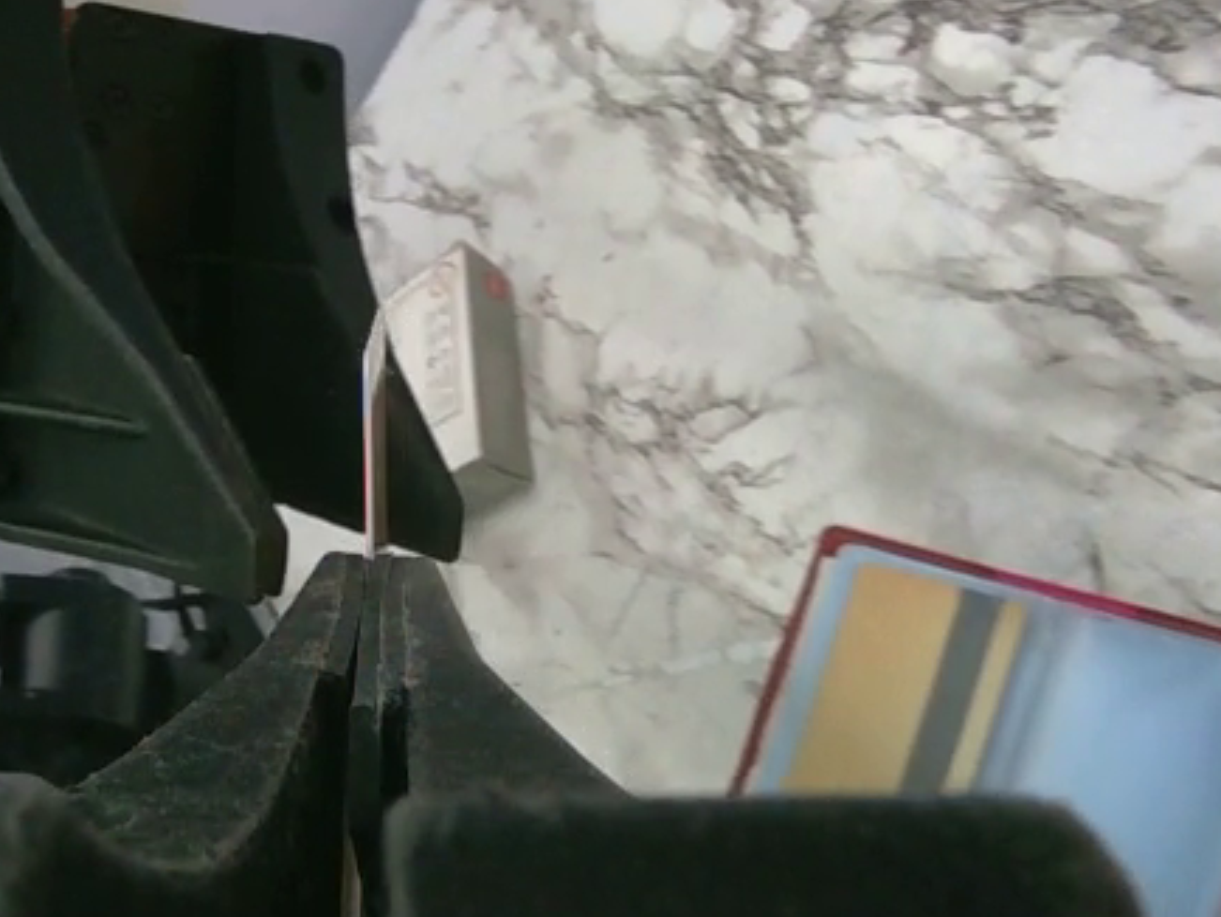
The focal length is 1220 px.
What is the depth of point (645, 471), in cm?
47.4
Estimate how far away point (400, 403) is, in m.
0.23
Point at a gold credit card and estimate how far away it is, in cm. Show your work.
Pixel: (910, 696)
Opposite edges: (821, 674), (994, 713)
Apparent size = sqrt((994 - 821)^2 + (713 - 674)^2) = 177 px
Actual size ≈ 5.1 cm
Distance = focal length * actual size / apparent size = 1220 * 5.1 / 177 = 35.2 cm
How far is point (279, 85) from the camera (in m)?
0.26
